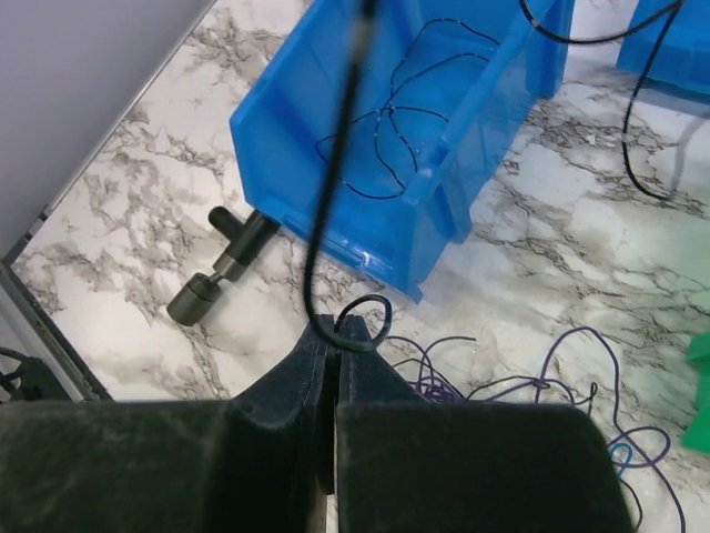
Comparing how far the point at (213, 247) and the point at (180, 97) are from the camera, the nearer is the point at (213, 247).
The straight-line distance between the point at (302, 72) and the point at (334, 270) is 15 cm.
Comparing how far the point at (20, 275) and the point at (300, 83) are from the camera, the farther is the point at (20, 275).
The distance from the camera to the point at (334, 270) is 36 cm.
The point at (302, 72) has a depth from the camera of 31 cm.
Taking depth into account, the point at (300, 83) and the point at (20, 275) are 41 cm apart.
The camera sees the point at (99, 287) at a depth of 44 cm.
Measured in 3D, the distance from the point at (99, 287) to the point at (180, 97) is 23 cm.
